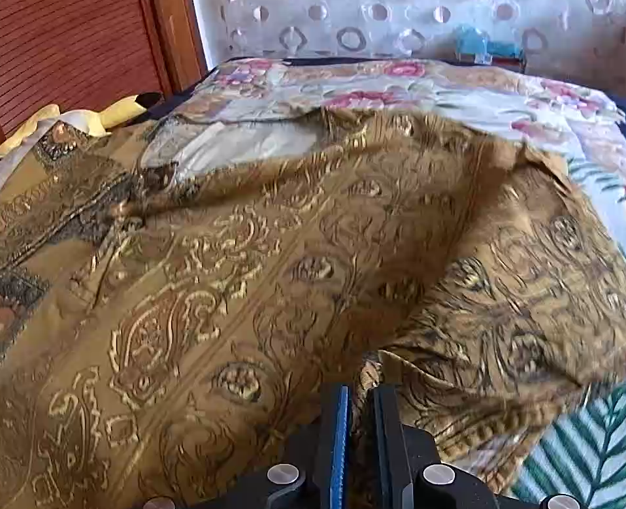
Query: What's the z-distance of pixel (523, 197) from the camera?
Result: 18.9 cm
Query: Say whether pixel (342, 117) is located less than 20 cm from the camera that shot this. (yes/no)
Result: No
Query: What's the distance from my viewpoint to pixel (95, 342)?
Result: 17.6 cm
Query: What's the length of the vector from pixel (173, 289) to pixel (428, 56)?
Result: 196.4 cm
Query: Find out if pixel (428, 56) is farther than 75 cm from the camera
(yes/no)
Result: Yes
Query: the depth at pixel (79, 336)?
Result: 18.4 cm
